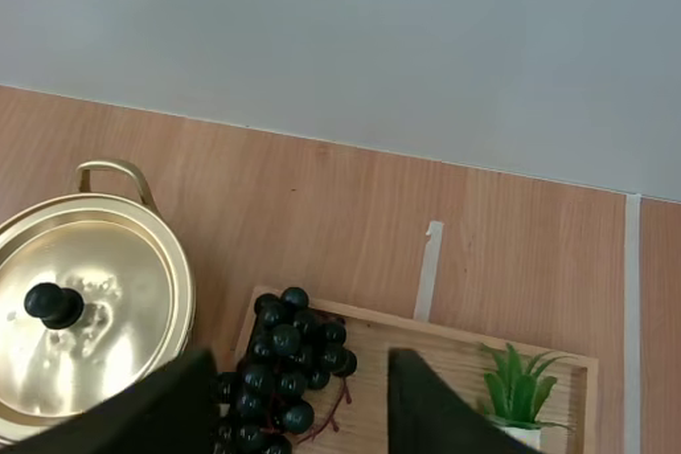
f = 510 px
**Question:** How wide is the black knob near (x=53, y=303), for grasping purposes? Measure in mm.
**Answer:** Around 23 millimetres

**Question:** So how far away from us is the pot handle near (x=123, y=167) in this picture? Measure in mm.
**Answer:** Around 364 millimetres

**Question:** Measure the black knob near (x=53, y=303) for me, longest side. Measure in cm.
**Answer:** Around 3.4 centimetres

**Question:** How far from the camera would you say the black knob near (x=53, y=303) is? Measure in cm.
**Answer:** Around 31.8 centimetres

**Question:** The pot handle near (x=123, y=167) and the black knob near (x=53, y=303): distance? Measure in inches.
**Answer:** Around 4.1 inches

